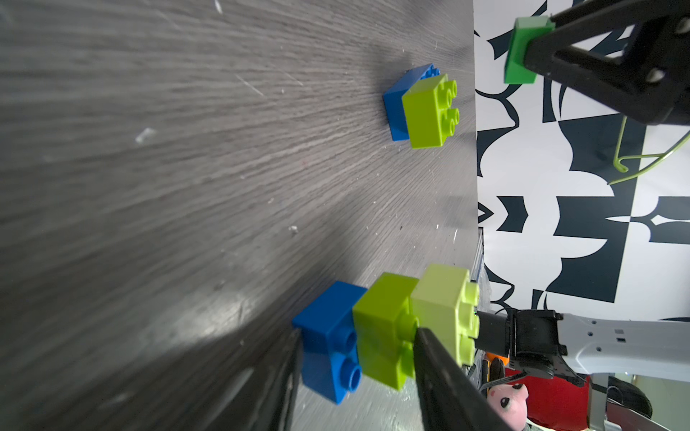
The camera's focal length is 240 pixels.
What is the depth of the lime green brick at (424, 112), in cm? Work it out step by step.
Real span: about 2.6 cm
Edge pixels: (405, 116), (452, 108)
Span in the image = sqrt((452 - 405)^2 + (116 - 108)^2) = 48 px
Depth = focal length * real span / span in the image = 240 * 2.6 / 48 = 13.0 cm
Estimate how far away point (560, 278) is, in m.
0.630
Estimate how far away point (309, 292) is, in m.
0.097
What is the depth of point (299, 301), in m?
0.093
